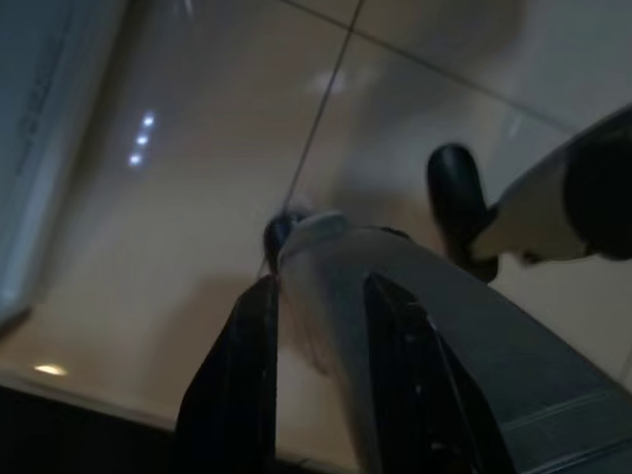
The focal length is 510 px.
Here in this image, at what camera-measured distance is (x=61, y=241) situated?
55.9cm

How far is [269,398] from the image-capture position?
3.17 inches

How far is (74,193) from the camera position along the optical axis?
0.557 meters

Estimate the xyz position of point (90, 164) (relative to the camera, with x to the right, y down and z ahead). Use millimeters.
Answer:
(-258, -83, 559)

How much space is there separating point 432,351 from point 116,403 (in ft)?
2.053

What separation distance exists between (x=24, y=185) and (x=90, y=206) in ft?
0.326

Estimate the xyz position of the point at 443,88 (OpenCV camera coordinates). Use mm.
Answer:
(166, -194, 656)

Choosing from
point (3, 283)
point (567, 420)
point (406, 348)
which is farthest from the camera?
point (3, 283)

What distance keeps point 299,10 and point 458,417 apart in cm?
61.5

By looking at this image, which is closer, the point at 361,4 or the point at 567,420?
the point at 567,420

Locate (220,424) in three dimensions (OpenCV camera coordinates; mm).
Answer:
(-14, 27, 71)

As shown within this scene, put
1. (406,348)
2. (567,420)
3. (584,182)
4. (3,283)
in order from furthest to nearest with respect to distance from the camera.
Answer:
(3,283)
(584,182)
(567,420)
(406,348)

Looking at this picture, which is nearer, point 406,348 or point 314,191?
point 406,348

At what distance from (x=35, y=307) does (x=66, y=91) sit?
0.841ft

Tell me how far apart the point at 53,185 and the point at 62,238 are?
0.069m

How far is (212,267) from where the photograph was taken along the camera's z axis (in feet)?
2.059

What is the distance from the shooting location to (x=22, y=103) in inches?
15.97

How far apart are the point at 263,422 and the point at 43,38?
0.440m

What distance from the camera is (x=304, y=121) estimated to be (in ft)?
2.056

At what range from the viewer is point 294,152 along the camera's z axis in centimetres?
62.8

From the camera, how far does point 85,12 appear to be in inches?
18.18

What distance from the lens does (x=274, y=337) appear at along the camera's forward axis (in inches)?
3.60
